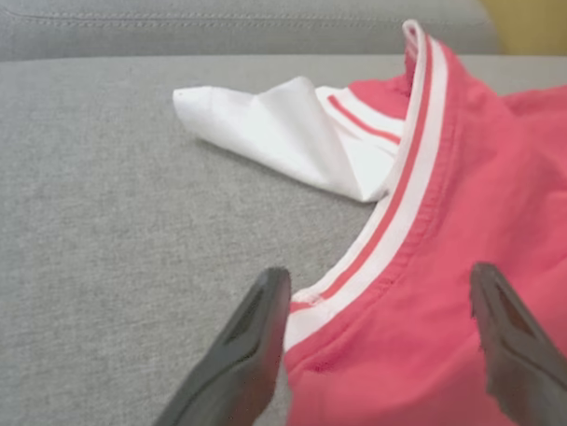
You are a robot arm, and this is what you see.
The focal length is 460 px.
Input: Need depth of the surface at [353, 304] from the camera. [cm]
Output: Around 14.2 cm.
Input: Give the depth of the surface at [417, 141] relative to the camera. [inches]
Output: I'd say 6.8 in.
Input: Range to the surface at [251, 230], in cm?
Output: That's 17.5 cm.
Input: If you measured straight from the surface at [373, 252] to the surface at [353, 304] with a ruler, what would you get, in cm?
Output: It's about 2.2 cm.
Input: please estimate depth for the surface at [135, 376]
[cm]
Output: 13.3 cm or so.
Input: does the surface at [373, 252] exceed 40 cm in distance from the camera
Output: nope
